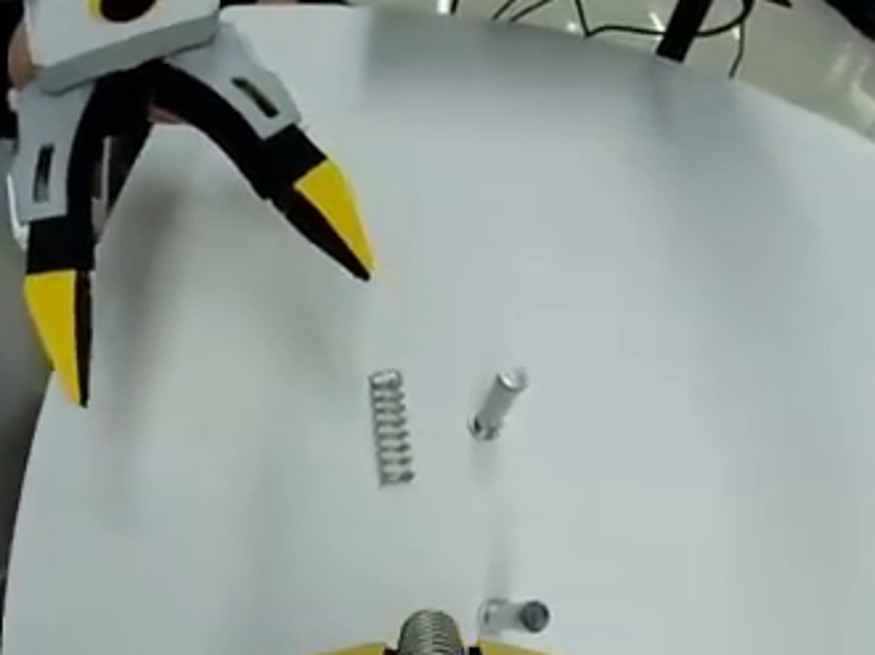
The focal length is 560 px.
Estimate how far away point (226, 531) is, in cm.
23.4
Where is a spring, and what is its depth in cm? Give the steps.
Pixel: (393, 438)
Endpoints: (385, 371), (397, 484)
Apparent span = √((397 − 385)² + (484 − 371)²) = 114 px
Real span ≈ 5.4 cm
Depth = focal length × real span / apparent span = 560 × 5.4 / 114 = 26.5 cm
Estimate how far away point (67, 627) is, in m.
0.208
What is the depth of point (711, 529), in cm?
25.2
